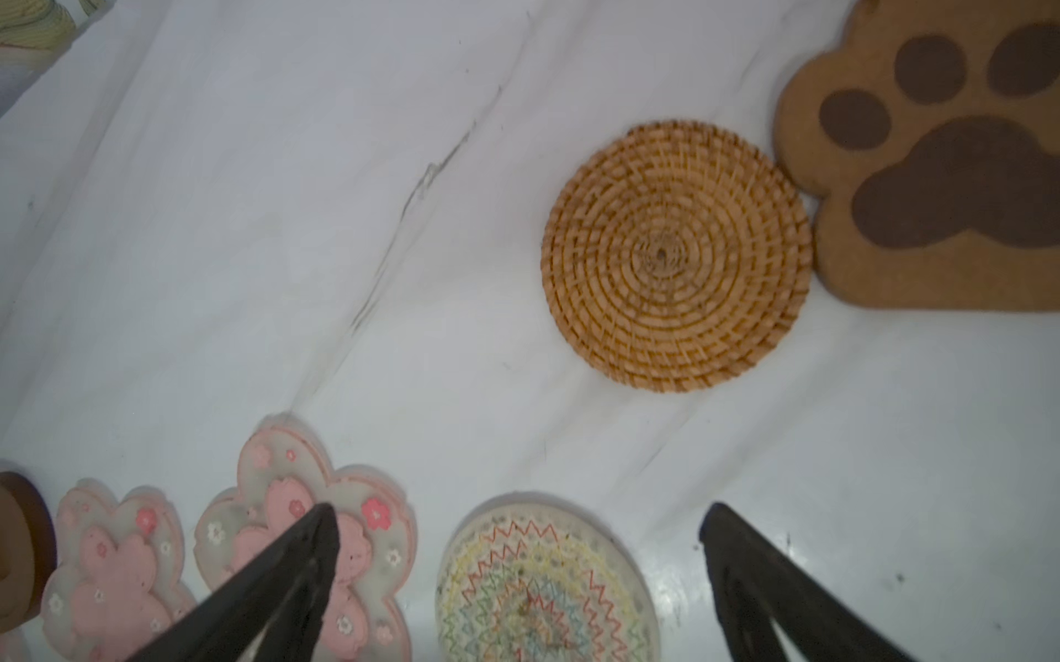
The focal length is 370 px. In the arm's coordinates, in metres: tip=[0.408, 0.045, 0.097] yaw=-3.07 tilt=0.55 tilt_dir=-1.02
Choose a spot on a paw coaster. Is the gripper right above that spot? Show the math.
Paw coaster: pixel (918, 127)
Going straight down, the gripper lands at: (560, 430)
Gap right in the picture ≈ 0.131 m
Gap up in the picture ≈ 0.113 m
Picture right, in the arm's axes = (cos(yaw), sin(yaw)) = (cos(-3.07), sin(-3.07)) = (-0.997, -0.072)
Picture up, in the arm's axes = (-sin(yaw), cos(yaw)) = (0.072, -0.997)
Move = gap right · picture right + gap up · picture up = 0.131 · (-0.997, -0.072) + 0.113 · (0.072, -0.997) = (-0.122, -0.122) m
Target = tip + move = (0.408, 0.045) + (-0.122, -0.122) = (0.286, -0.077) m
Distance to move = √((-0.122)² + (-0.122)²) = 0.173 m
Lined up (within 0.02 m)? 0.173 ≥ 0.02, so no
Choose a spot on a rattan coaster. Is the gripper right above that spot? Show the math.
Rattan coaster: pixel (679, 254)
Going straight down, the gripper lands at: (560, 430)
Gap right in the picture ≈ 0.052 m
Gap up in the picture ≈ 0.076 m
Picture right, in the arm's axes = (cos(yaw), sin(yaw)) = (cos(-3.07), sin(-3.07)) = (-0.997, -0.072)
Picture up, in the arm's axes = (-sin(yaw), cos(yaw)) = (0.072, -0.997)
Move = gap right · picture right + gap up · picture up = 0.052 · (-0.997, -0.072) + 0.076 · (0.072, -0.997) = (-0.046, -0.080) m
Target = tip + move = (0.408, 0.045) + (-0.046, -0.080) = (0.362, -0.035) m
Distance to move = √((-0.046)² + (-0.080)²) = 0.092 m
Lined up (within 0.02 m)? 0.092 ≥ 0.02, so no
